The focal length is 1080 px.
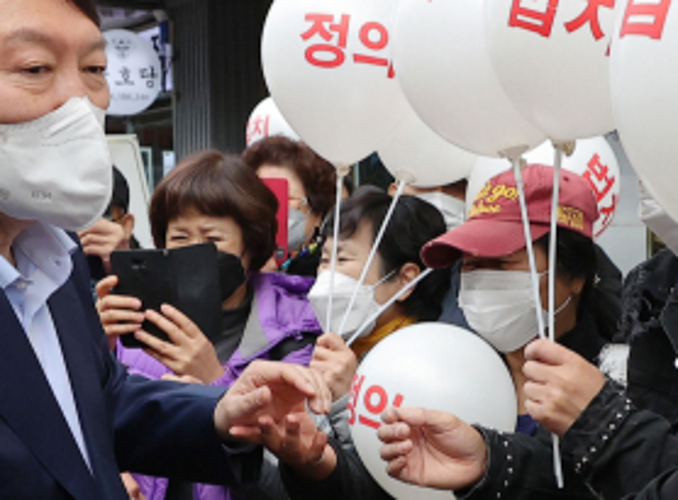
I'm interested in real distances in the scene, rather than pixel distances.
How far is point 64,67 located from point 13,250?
322 mm

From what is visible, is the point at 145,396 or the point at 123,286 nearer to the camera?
the point at 145,396

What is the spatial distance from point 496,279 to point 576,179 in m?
0.34

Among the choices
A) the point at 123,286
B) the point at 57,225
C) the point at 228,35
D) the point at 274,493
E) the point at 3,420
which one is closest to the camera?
the point at 3,420

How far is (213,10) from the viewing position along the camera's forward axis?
32.1ft

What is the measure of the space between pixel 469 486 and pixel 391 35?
1351 mm

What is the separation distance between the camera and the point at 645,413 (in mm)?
2155

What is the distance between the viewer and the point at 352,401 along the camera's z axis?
242 centimetres

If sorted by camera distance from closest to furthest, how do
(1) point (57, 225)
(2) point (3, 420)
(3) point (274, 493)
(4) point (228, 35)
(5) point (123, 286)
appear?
(2) point (3, 420) → (1) point (57, 225) → (3) point (274, 493) → (5) point (123, 286) → (4) point (228, 35)

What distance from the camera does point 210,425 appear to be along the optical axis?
1927 millimetres

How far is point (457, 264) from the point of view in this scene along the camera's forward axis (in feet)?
9.75

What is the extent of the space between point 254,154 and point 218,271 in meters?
1.65

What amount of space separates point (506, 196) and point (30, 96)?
1357mm

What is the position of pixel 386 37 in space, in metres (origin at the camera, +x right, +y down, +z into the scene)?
(0.14, -0.61, 3.20)

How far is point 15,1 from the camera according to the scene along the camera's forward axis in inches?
61.4

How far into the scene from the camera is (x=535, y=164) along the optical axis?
9.37 feet

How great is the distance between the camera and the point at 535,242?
256 cm

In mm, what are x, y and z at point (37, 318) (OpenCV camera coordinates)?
(-469, 109, 1704)

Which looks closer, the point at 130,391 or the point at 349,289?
the point at 130,391

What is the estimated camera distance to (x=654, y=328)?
2.49 metres

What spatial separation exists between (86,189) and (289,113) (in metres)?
1.70

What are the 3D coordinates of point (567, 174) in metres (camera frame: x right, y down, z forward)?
(0.57, -0.19, 2.72)

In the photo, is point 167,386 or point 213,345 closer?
point 167,386
